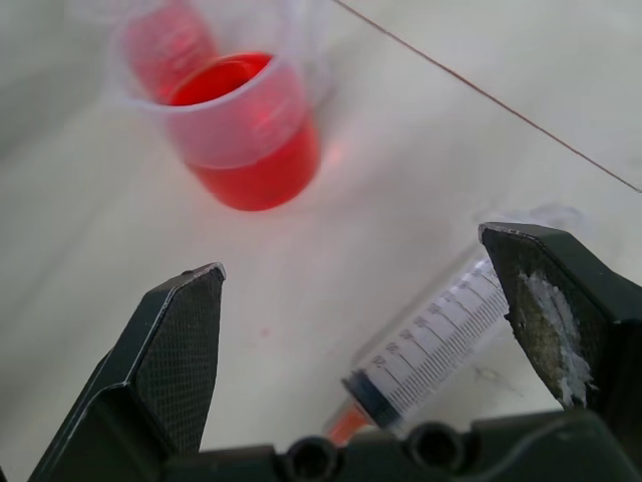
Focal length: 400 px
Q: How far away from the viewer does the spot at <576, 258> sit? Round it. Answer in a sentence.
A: Judging by eye, the spot at <576, 258> is 3 inches from the camera.
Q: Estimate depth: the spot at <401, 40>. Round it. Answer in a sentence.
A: Along the camera's viewing axis, the spot at <401, 40> is 11 inches out.
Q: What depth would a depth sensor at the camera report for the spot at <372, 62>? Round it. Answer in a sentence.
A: In this image, the depth of the spot at <372, 62> is roughly 11 inches.
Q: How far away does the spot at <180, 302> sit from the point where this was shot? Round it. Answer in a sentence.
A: The picture puts the spot at <180, 302> at a depth of 3 inches.
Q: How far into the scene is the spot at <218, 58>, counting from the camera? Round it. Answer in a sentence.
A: From the viewpoint of this photo, the spot at <218, 58> is 9 inches away.
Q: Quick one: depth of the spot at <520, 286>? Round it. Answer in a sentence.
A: The camera sees the spot at <520, 286> at a depth of 3 inches.
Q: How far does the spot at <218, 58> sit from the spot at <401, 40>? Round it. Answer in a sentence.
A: The spot at <218, 58> lies at a distance from the spot at <401, 40> of about 6 inches.
